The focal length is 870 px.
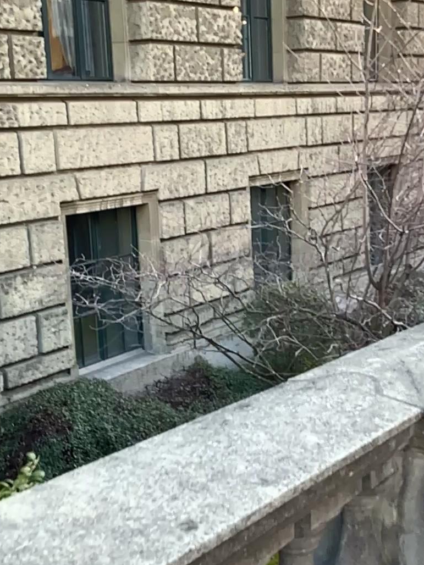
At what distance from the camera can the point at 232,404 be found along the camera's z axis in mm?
1785

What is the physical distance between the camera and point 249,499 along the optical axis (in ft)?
4.43

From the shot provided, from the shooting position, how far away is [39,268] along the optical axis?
4.31m

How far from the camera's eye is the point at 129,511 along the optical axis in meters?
1.29

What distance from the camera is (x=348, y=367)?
2.05 meters

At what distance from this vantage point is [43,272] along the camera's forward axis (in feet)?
14.2

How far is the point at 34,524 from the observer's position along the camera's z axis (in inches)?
49.6

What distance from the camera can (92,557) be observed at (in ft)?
3.84

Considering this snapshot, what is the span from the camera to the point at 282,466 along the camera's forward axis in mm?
1480
